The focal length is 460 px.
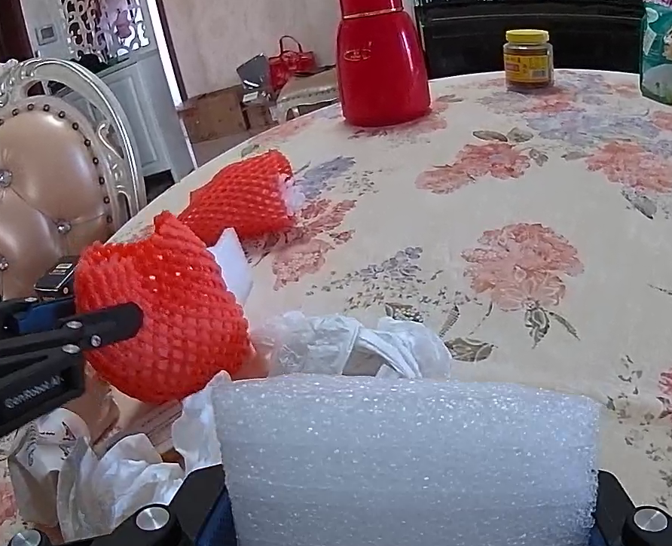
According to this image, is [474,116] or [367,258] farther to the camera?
[474,116]

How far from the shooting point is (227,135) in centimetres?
397.7

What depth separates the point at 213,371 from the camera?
27.1cm

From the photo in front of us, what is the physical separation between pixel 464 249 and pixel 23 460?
1.106 feet

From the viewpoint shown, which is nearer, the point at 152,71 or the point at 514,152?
the point at 514,152

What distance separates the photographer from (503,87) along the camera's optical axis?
75.9 centimetres

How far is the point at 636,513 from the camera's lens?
0.064 metres

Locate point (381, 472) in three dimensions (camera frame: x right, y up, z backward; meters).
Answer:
(0.008, -0.036, -0.078)

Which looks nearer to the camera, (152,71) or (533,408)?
(533,408)

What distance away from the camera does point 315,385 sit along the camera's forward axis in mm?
90

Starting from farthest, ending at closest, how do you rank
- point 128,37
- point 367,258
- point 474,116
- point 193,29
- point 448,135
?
1. point 193,29
2. point 128,37
3. point 474,116
4. point 448,135
5. point 367,258

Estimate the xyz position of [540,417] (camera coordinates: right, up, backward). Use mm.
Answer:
(38, -27, -78)

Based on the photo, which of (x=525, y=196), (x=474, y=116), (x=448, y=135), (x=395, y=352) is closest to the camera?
(x=395, y=352)

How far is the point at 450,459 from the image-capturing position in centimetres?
7.7

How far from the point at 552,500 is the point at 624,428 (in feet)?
0.527

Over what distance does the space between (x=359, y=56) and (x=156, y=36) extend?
3192mm

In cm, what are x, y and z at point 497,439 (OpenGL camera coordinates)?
(2.9, -3.0, -7.7)

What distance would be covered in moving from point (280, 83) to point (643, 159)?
3.685 meters

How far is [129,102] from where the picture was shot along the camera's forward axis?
2.898m

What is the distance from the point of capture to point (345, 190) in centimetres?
49.2

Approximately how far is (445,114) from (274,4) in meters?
3.601

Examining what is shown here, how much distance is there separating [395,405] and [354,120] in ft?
2.136

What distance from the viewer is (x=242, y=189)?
1.343 ft
